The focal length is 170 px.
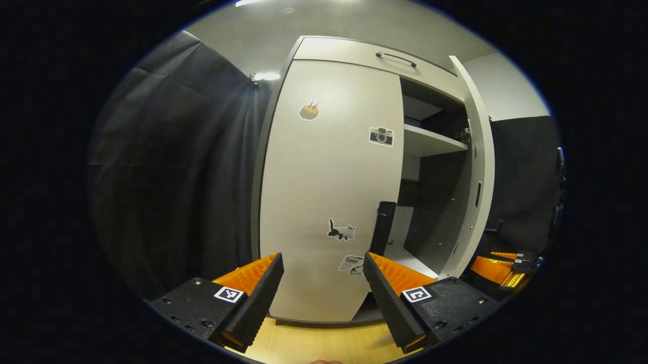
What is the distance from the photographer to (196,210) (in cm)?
50.7

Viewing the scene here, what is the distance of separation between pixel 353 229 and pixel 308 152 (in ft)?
0.55

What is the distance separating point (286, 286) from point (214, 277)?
25.65 inches

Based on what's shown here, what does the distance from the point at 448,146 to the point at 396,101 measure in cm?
21.5

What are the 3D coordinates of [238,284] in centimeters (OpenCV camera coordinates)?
(-5.8, 7.8, 7.9)

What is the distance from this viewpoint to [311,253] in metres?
0.27

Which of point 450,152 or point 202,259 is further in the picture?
point 202,259

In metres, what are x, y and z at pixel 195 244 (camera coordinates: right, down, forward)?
(-0.562, 0.295, 0.494)

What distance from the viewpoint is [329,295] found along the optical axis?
0.924 ft

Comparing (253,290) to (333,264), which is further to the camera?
(333,264)

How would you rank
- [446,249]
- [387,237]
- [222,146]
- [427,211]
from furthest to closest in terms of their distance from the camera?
1. [222,146]
2. [427,211]
3. [446,249]
4. [387,237]

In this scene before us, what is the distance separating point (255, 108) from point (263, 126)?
2.269 ft

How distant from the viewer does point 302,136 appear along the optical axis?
0.854 ft

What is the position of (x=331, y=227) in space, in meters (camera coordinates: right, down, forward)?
(0.014, 0.083, 0.270)

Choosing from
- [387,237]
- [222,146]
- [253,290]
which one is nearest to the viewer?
[253,290]

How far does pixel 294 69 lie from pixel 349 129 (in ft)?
0.66

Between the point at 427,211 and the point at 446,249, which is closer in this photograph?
the point at 446,249

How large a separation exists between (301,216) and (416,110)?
522 millimetres

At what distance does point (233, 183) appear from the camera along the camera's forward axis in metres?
0.65

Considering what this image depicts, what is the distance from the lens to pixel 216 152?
582 mm

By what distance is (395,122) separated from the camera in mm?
262

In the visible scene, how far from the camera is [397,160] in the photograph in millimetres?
266

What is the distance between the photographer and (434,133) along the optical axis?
0.30 metres
